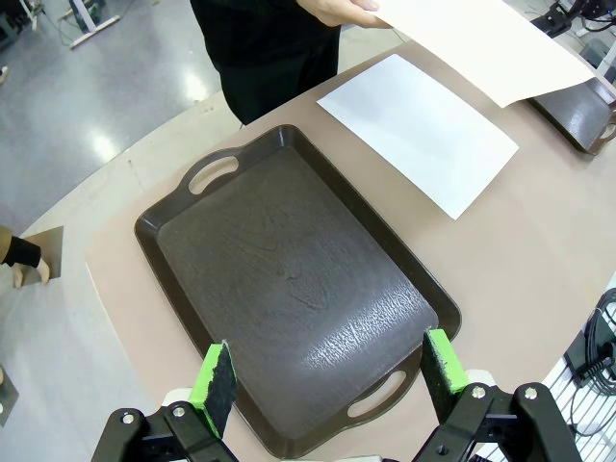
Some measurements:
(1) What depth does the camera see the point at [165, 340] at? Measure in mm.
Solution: 435 mm.
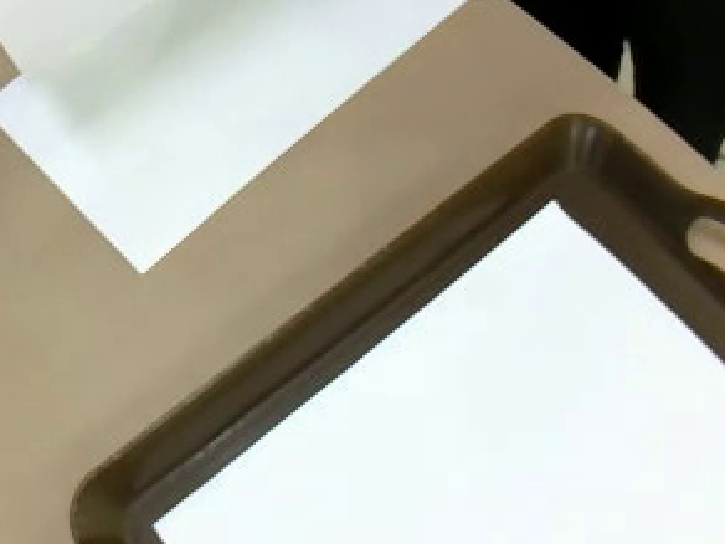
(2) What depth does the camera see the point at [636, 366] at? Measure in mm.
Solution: 483 mm.
